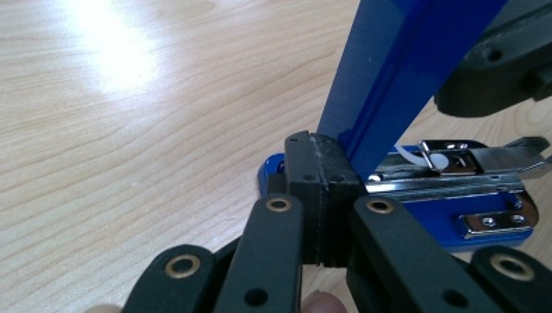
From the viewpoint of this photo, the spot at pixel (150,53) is 19 cm away.
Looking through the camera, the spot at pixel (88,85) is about 16 cm away.
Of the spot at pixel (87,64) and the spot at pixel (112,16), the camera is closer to the spot at pixel (87,64).
